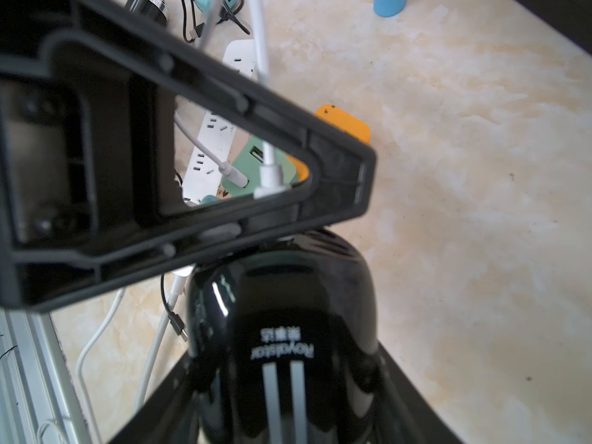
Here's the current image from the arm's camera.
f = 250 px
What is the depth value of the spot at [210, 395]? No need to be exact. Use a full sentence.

Relative to the camera, the spot at [210, 395] sits at a depth of 6 cm.

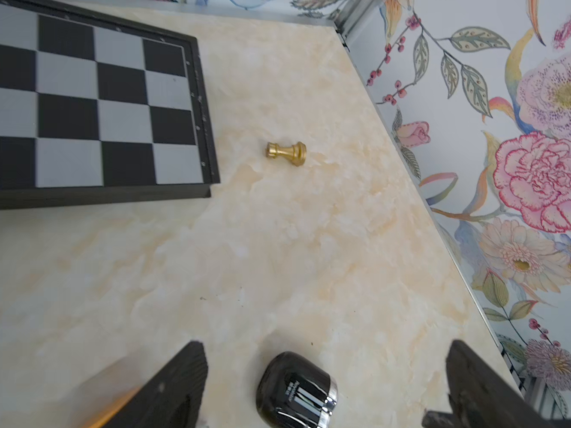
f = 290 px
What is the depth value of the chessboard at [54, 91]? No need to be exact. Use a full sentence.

Relative to the camera, the chessboard at [54, 91] sits at a depth of 25 cm.

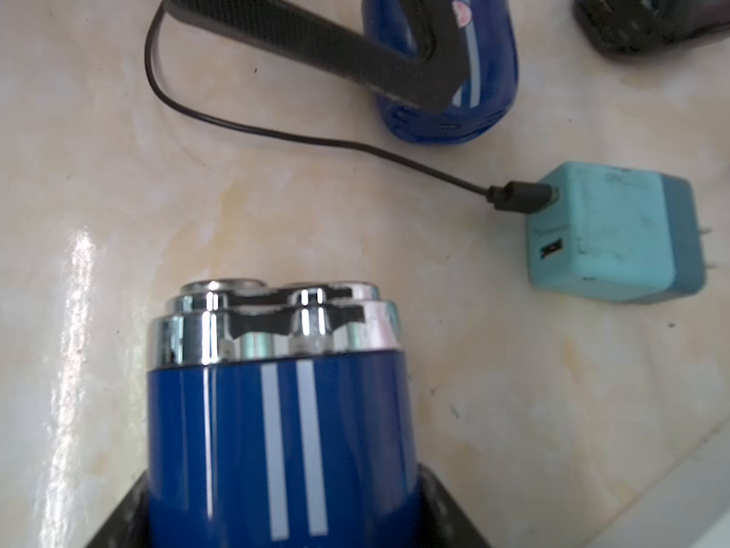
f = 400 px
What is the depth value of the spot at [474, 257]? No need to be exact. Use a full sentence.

Relative to the camera, the spot at [474, 257] sits at a depth of 17 cm.

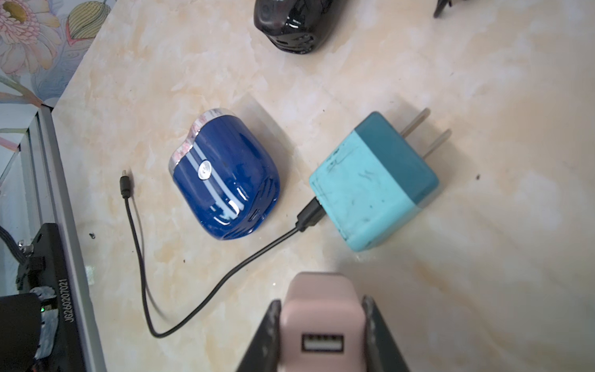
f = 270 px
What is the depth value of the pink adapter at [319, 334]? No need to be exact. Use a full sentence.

Relative to the camera, the pink adapter at [319, 334] sits at a depth of 8 cm.

